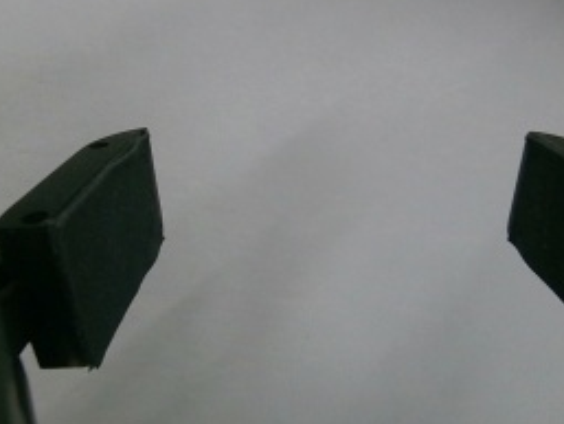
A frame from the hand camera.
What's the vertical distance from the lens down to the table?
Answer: The lens's height over the table is 15.7 cm.
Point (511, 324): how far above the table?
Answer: Measured up from the table, point (511, 324) is at 0.0 cm.
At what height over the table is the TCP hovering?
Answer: To bring its tips level with the table, the hand must descend 6.3 cm.
